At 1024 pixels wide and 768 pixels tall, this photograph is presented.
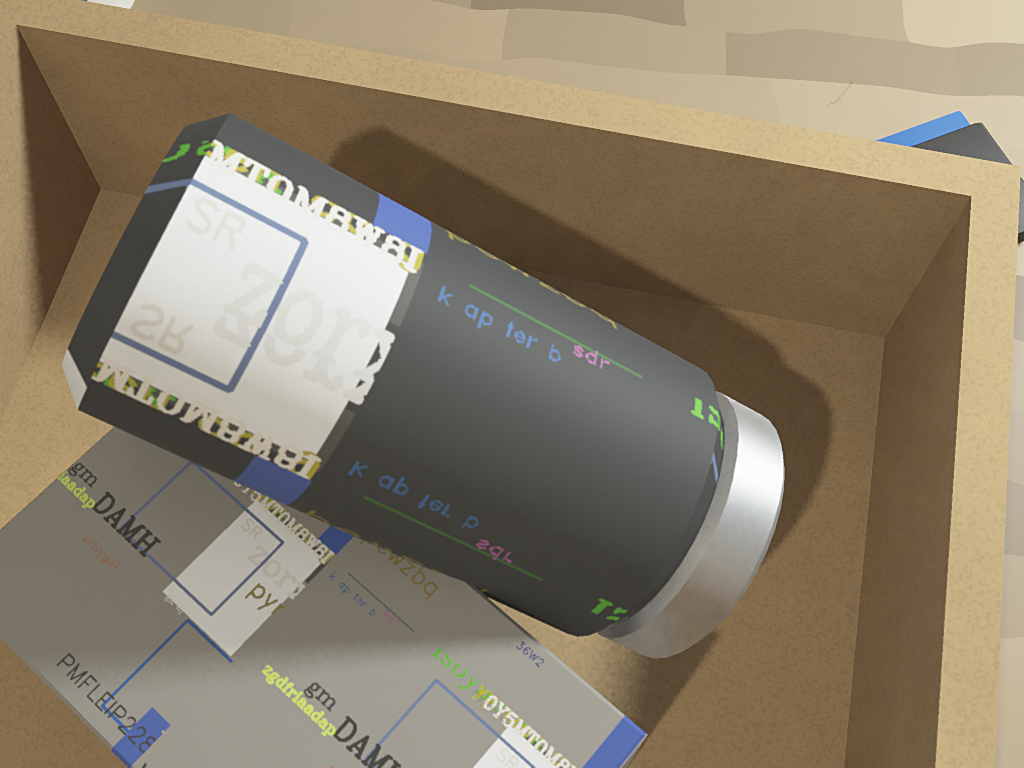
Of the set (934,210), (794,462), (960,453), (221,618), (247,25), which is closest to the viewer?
(221,618)

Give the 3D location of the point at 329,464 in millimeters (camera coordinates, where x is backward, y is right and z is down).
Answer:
(-218, -33, 14)

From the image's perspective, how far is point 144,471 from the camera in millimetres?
250

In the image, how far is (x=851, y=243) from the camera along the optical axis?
315mm

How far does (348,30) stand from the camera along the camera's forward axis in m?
0.403

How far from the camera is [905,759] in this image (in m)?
0.252

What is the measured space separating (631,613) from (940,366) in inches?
3.96

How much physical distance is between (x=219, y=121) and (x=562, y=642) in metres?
0.161

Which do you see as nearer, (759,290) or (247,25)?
(759,290)

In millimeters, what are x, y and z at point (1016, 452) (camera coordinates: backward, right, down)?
(-341, 141, 19)

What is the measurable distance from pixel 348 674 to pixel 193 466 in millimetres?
54

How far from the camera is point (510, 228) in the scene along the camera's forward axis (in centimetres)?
34.3

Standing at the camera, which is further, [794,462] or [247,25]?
[247,25]

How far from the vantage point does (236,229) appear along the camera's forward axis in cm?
20.6

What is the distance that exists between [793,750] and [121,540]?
0.557ft

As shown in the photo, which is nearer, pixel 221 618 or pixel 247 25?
pixel 221 618

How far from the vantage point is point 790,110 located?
39.1 centimetres

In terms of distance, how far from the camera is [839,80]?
1.300 feet

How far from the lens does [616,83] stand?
39.5 cm

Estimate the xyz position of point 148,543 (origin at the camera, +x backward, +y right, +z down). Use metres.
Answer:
(-0.244, -0.072, 0.032)

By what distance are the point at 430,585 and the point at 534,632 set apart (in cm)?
8.1

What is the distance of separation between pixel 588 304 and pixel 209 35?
0.127 metres

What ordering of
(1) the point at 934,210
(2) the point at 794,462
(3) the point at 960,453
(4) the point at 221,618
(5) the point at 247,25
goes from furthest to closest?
(5) the point at 247,25 → (2) the point at 794,462 → (1) the point at 934,210 → (3) the point at 960,453 → (4) the point at 221,618
